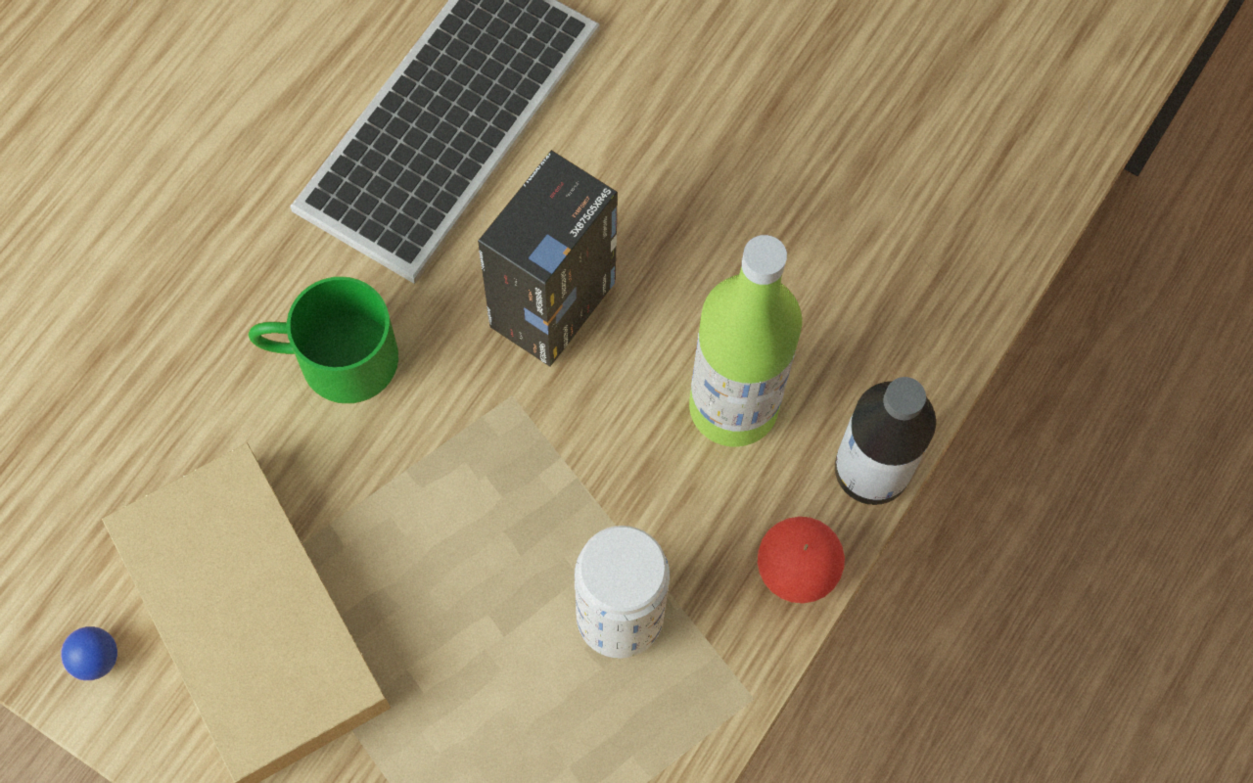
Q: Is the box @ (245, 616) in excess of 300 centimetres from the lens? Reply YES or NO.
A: NO
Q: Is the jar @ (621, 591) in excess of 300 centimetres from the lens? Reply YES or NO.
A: NO
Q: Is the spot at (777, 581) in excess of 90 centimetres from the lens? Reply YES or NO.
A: YES
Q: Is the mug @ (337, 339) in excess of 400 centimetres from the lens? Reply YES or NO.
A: NO
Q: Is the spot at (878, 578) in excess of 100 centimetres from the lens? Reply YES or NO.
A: YES
